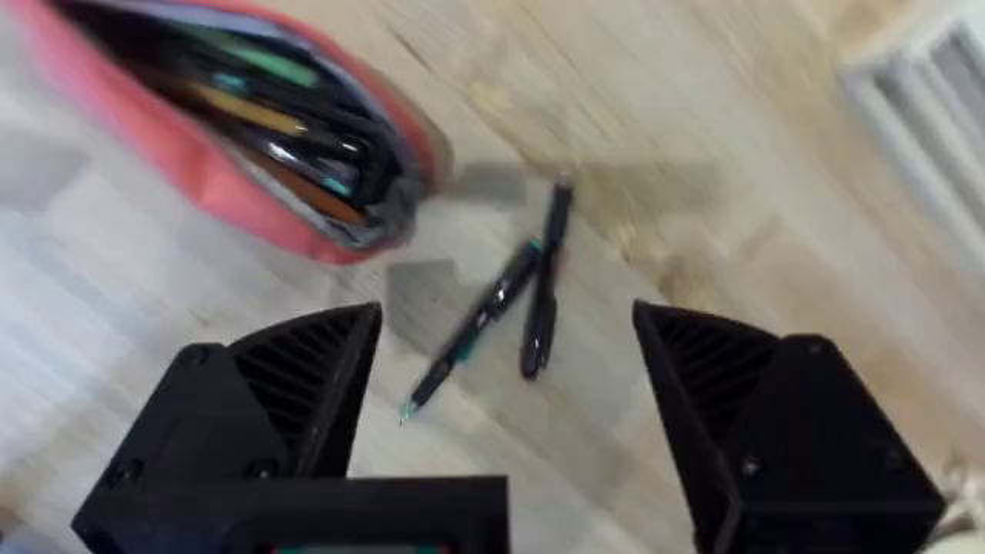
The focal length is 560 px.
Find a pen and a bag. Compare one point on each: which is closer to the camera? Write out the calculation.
Pen: at (508, 285), depth: about 35.3 cm
Bag: at (227, 162), depth: about 26.1 cm
Depths: 26.1 < 35.3
Closer: bag
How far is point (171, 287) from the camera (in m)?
0.35
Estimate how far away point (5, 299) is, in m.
0.34
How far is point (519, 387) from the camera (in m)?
0.37
